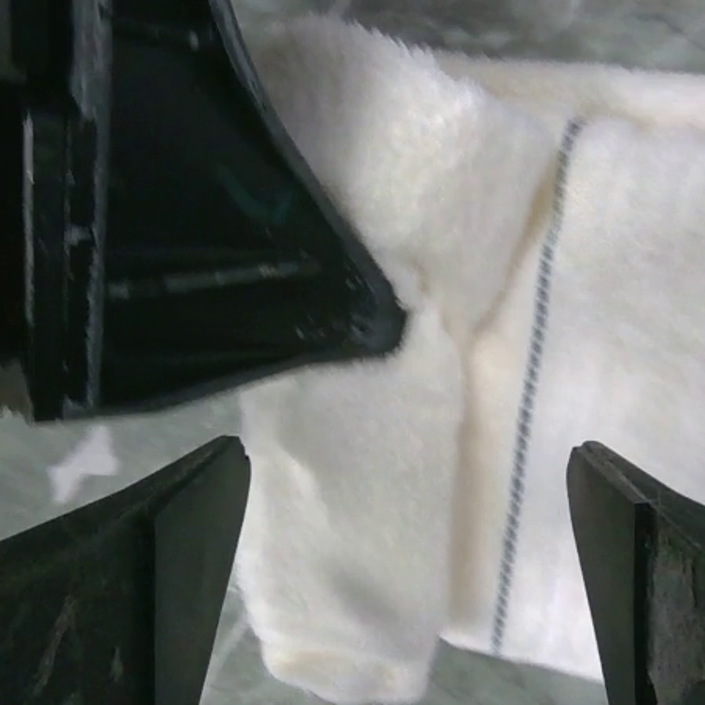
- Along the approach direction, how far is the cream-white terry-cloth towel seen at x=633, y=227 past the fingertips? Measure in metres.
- 0.047 m
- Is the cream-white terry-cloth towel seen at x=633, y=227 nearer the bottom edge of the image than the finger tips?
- no
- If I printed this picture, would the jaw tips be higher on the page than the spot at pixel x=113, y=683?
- yes
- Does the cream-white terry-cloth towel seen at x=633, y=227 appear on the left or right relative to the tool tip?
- right
